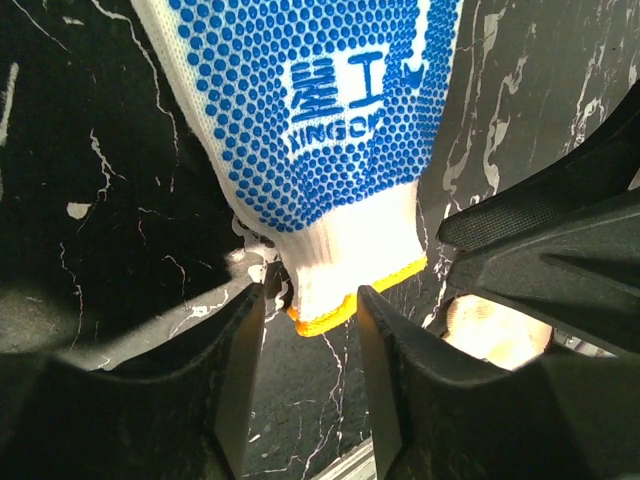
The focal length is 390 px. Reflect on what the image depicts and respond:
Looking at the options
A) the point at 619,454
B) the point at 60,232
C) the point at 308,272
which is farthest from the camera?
the point at 308,272

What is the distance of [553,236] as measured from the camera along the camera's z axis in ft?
0.469

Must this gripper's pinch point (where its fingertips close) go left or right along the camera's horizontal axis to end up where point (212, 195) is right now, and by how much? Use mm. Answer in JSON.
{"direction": "left", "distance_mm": 35}

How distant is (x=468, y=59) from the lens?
0.200 meters

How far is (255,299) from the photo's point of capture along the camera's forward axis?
4.88 inches

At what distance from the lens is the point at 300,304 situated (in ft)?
0.522

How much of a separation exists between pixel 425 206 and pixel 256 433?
0.150m

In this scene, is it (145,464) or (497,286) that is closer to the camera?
(145,464)

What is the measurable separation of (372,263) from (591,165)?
0.108 m

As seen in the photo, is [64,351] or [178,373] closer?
[178,373]

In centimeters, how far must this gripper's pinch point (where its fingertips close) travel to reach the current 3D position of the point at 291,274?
1.4

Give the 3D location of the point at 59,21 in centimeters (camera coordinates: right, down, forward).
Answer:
(-6.3, -5.6, 9.7)

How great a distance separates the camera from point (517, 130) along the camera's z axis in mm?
254

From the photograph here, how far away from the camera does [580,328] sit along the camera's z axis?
0.476 ft

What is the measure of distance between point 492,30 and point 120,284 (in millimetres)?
216

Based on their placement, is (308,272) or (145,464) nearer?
(145,464)

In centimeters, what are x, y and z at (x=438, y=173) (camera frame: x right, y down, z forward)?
(7.0, -3.9, 21.6)

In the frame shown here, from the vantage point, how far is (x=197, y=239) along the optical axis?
0.141m

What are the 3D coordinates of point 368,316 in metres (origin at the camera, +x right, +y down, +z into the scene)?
(0.016, 0.021, 0.112)

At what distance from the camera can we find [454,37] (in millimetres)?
170

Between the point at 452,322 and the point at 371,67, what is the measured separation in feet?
0.628

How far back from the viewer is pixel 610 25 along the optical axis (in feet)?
0.941

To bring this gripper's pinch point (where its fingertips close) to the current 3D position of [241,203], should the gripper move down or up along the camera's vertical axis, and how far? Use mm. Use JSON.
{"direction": "up", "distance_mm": 32}

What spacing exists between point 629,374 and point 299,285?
13.0cm

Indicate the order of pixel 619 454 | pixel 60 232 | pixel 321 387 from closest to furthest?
pixel 619 454, pixel 60 232, pixel 321 387

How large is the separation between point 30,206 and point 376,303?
0.102m

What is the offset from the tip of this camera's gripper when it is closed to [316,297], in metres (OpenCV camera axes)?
(0.002, 0.003, 0.011)
